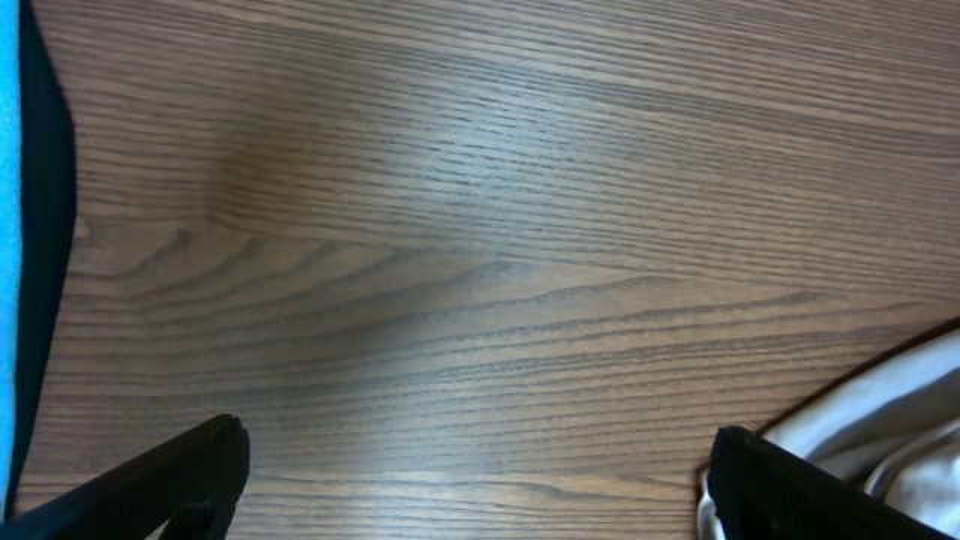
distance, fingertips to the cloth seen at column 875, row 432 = 0.342m.
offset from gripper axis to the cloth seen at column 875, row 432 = 0.255m to the right and 0.158m down.
